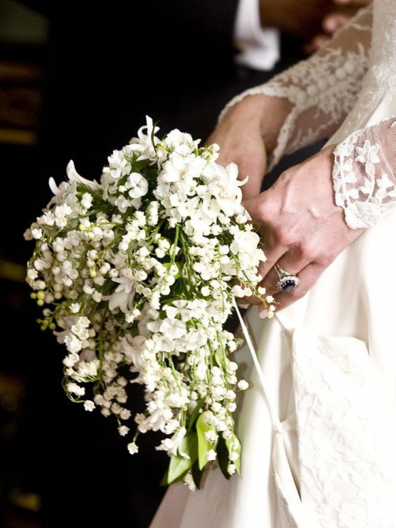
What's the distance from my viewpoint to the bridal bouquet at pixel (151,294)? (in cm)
roughly 63.3 centimeters
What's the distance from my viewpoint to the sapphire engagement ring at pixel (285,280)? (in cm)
roughly 72.4 centimeters
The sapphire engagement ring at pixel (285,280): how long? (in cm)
roughly 2.6 centimeters
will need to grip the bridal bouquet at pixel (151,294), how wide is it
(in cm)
roughly 16.7 centimeters
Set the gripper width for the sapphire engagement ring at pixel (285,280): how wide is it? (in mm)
roughly 17 millimeters
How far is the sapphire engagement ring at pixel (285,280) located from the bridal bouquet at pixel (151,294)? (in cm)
roughly 13.9 centimeters
